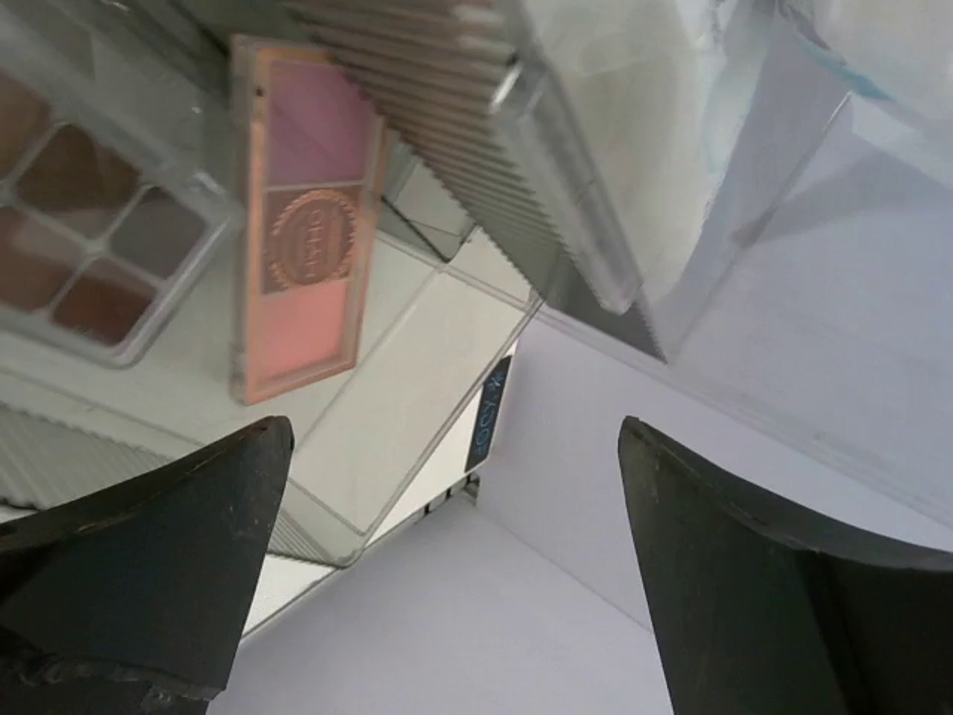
<question>Distance of the pink palette seen at (313, 178) from the lens?
[a] 98 mm
[b] 164 mm
[c] 58 mm</question>
<answer>b</answer>
<question>How long is the pink palette seen at (313, 178) in actual size?
[a] 104 mm
[b] 164 mm</question>
<answer>a</answer>
